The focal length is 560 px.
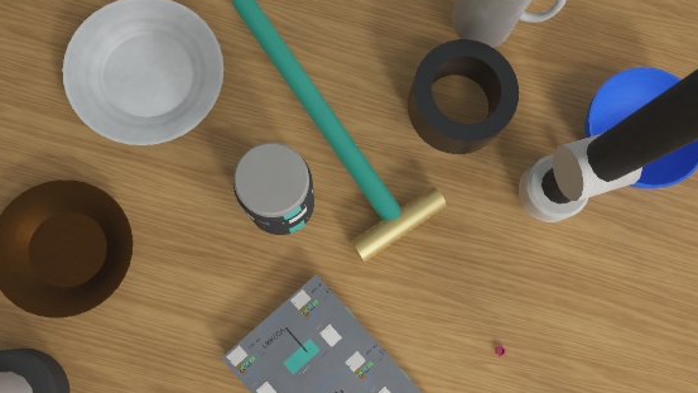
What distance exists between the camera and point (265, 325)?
576 mm

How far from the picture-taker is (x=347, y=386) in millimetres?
565

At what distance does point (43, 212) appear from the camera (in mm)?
605

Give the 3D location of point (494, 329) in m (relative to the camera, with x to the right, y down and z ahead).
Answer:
(0.160, 0.146, 0.604)

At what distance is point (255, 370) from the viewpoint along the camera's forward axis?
565mm

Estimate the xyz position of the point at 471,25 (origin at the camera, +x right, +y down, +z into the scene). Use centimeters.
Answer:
(13.7, -18.9, 63.9)

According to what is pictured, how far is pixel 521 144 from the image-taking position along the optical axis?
0.650 metres

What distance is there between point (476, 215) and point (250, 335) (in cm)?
28.0

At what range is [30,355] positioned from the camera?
550mm

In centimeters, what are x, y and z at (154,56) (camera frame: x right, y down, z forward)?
(-21.7, -15.5, 65.1)

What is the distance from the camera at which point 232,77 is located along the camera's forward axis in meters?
0.654

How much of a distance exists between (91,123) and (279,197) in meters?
0.249

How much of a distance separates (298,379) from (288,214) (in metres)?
0.175

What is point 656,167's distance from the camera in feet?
2.091

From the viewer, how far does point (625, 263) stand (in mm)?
625
